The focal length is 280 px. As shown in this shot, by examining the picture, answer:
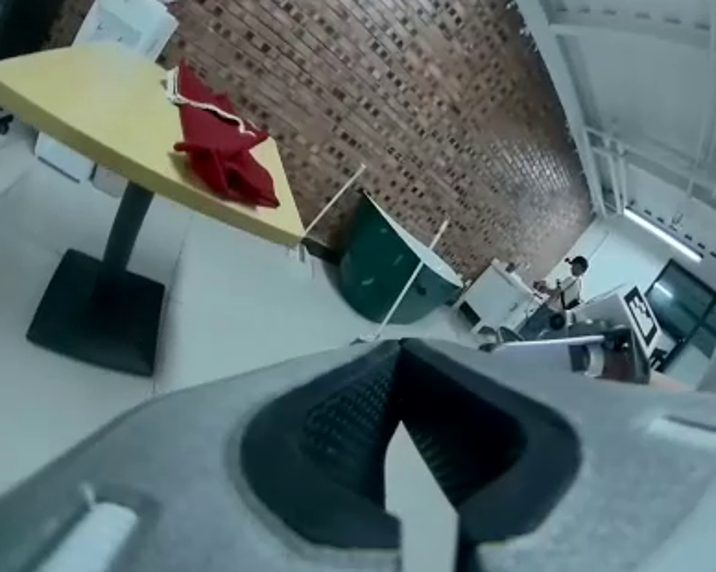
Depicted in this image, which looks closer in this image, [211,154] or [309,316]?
[211,154]

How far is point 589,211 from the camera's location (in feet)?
11.157

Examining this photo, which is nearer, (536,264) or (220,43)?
(220,43)

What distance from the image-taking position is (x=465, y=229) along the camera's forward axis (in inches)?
101.87

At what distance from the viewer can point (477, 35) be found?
1267 mm

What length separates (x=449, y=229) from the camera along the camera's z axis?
8.205 feet

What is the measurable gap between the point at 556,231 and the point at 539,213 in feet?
2.581

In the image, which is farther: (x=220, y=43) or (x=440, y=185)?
(x=440, y=185)

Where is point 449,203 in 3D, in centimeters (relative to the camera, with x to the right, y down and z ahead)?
(79.6, -70.0, 227.3)

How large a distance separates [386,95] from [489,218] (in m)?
1.745

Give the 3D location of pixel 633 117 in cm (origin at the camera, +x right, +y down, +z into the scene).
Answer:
(273.8, -150.6, 160.7)

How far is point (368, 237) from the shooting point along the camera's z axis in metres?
1.759

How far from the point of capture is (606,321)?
196 mm

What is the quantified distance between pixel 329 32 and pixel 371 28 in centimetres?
25.5

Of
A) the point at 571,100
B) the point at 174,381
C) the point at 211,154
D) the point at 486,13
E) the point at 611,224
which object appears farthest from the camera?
the point at 611,224

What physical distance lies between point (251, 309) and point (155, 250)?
0.522 meters

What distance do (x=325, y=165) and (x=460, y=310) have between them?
8.333 feet

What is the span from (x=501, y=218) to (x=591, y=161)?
4.958 ft

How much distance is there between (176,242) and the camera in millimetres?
1299

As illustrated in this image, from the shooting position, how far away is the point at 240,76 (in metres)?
1.176

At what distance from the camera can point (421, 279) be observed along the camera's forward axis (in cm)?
183.5

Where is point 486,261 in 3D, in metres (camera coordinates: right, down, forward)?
(1.510, -0.248, 3.102)

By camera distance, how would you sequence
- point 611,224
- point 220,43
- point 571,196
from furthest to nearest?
point 611,224, point 571,196, point 220,43
